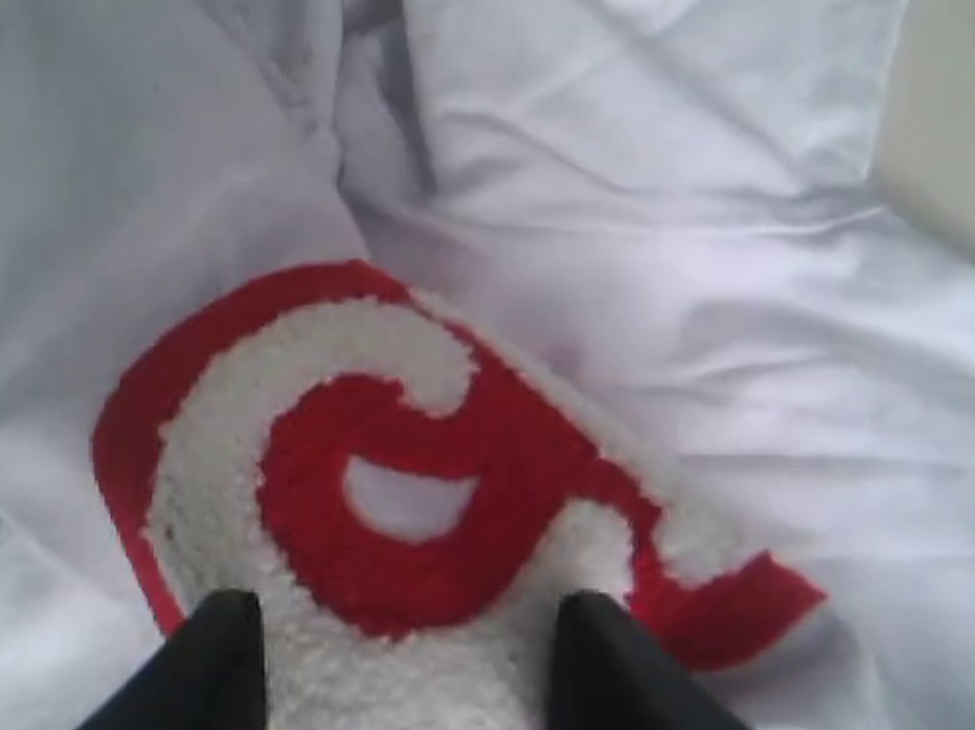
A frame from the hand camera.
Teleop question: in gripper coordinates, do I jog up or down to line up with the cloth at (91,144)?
Up.
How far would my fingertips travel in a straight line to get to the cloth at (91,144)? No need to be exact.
Roughly 10 cm.
